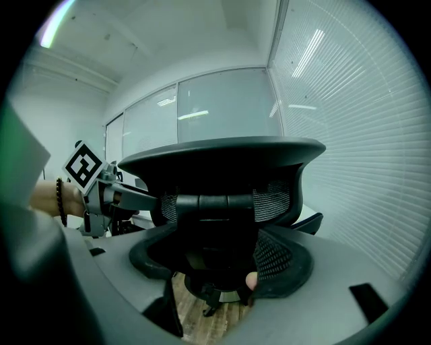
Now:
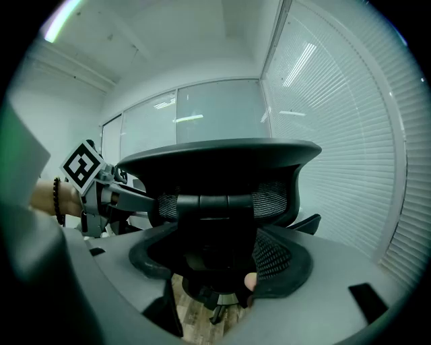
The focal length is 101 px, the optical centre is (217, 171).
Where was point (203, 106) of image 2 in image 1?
[207, 101]
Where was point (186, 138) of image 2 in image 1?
[188, 135]
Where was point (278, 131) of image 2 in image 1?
[288, 126]
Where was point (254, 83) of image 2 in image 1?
[260, 72]
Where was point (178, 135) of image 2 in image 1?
[179, 132]
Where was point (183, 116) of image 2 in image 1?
[187, 112]
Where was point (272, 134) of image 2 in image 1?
[282, 130]
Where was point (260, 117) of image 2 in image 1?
[268, 111]
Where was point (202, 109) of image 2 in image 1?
[206, 104]
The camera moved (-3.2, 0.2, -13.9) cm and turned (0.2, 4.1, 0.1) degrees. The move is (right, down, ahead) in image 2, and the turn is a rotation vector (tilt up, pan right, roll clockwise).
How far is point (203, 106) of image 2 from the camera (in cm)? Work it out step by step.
In image 1: (207, 101)
Lens distortion: too large to triangulate
Depth by eye ~ 131.5 cm
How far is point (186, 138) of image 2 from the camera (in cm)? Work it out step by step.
In image 1: (188, 135)
Lens distortion: small
With the camera's turn undone = (188, 135) rotated by (-0.2, -4.1, -0.1) degrees = (180, 135)
Shift in x = 180 - 186 = -6 px, too small to triangulate
Depth by eye ~ 135.8 cm
